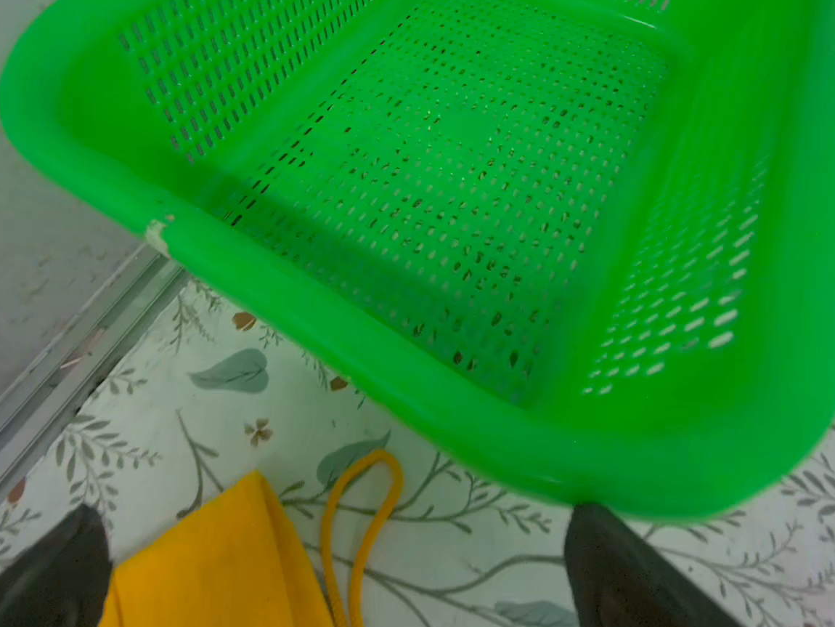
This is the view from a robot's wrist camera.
In the gripper's forward direction, the gap from the tips to the yellow cloth hat measures 29 mm.
Relative to the gripper, the green basket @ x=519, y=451 is on the right.
Relative to the gripper, the yellow cloth hat is on the left.
On the wrist cam picture, the yellow cloth hat is away from where the fingers aim, vertically, by 70 mm down.
Seen from the camera, the green basket lies at a depth of 97 mm.
In the wrist view, the vertical jog that puts the tool tip in line with the green basket is 11 mm up.
